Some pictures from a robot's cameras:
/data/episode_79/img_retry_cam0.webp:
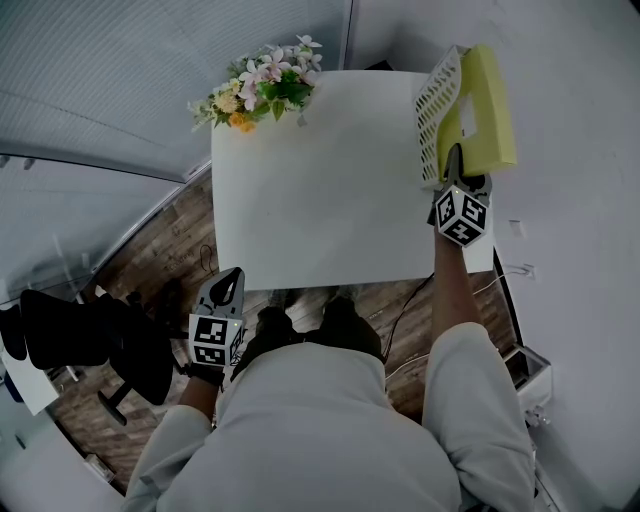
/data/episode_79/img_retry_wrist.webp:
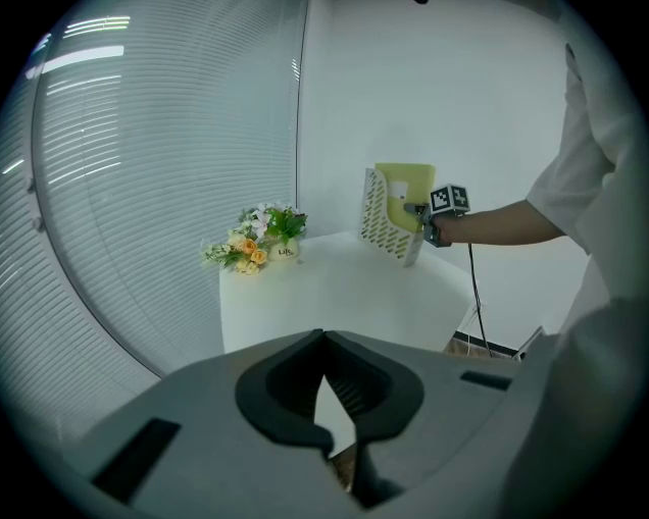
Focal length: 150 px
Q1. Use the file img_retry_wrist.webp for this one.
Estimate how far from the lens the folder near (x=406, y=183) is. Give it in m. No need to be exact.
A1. 0.45

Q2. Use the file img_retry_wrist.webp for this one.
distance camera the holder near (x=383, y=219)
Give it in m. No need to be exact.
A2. 0.55

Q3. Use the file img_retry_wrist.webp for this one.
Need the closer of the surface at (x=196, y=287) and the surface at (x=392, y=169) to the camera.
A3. surface at (x=392, y=169)

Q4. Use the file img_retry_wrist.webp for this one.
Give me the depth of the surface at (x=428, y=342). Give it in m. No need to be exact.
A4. 0.27

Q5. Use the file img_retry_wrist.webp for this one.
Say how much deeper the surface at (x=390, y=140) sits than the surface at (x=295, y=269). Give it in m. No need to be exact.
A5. 0.16

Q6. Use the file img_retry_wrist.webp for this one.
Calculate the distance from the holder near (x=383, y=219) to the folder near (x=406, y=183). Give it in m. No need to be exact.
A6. 0.16

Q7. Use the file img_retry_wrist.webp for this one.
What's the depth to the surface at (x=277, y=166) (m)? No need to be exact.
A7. 0.74

